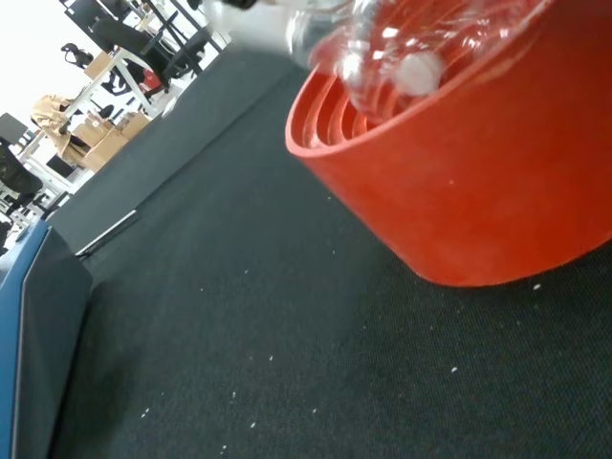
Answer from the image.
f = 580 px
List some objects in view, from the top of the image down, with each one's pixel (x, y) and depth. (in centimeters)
- cardboard box: [98, 64]; 411.2 cm
- black office chair: [166, 65]; 367.5 cm
- cardboard box: [136, 122]; 426.4 cm
- cardboard box: [94, 129]; 425.3 cm
- black computer monitor: [11, 130]; 472.9 cm
- cardboard box: [114, 141]; 422.9 cm
- cardboard box: [72, 154]; 453.3 cm
- red plastic basket: [503, 173]; 11.7 cm
- white desk: [47, 175]; 495.4 cm
- black office chair: [13, 175]; 468.9 cm

